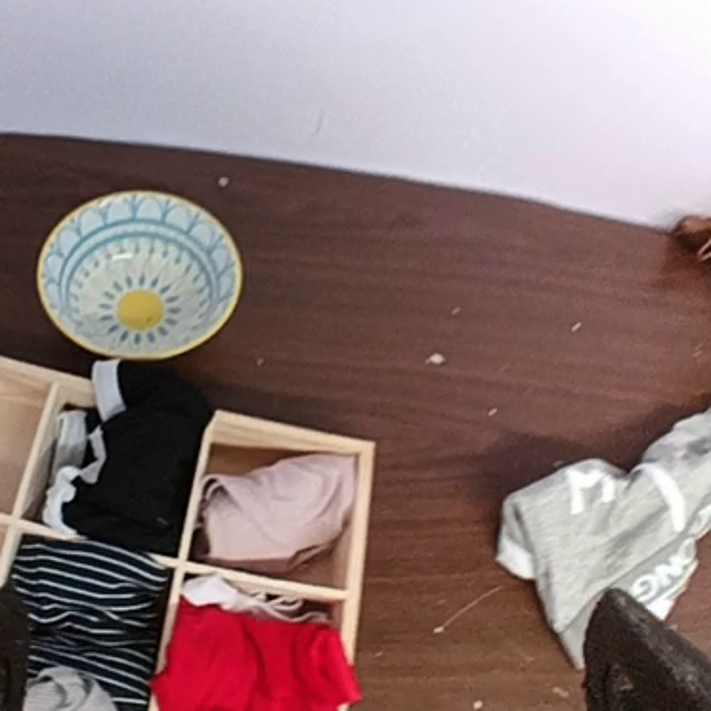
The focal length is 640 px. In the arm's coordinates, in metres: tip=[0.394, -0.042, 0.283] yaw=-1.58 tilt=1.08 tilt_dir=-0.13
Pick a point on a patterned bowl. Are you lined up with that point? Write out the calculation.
Patterned bowl: at (138, 268)
Spot straight below the gripper: (207, 685)
Offset right in the picture ≈ -0.063 m
Offset up in the picture ≈ 0.258 m
Picture right, in the arm's axes = (cos(yaw), sin(yaw)) = (cos(-1.58), sin(-1.58)) = (-0.009, -1.000)
Picture up, in the arm's axes = (-sin(yaw), cos(yaw)) = (1.000, -0.009)
Move = offset right × picture right + offset up × picture up = -0.063 × (-0.009, -1.000) + 0.258 × (1.000, -0.009) = (0.259, 0.061) m
Goal = tip + move = (0.394, -0.042) + (0.259, 0.061) = (0.653, 0.019) m
Length of the move = √(0.259² + 0.061²) = 0.266 m
Lined up (within 0.02 m)? 0.266 ≥ 0.02, so no
